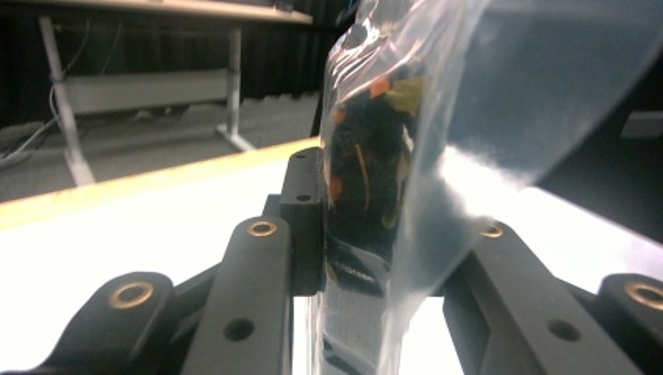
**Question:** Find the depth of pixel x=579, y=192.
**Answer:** 53.7 centimeters

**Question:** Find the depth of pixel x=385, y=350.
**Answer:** 8.3 centimeters

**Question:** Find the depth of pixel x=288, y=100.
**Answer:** 257.5 centimeters

